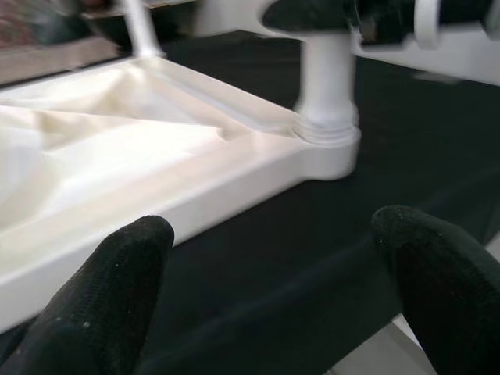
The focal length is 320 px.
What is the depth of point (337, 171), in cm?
26.5
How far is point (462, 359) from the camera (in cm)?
6.4
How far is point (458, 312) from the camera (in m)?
0.07
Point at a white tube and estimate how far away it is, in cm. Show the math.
Pixel: (326, 109)
Opposite edges: (322, 34), (327, 143)
Span in pixels = sqrt((327 - 322)^2 + (143 - 34)^2) = 109 px
Physical span ≈ 8.0 cm
Depth = focal length * physical span / span in pixels = 320 * 8.0 / 109 = 23.5 cm
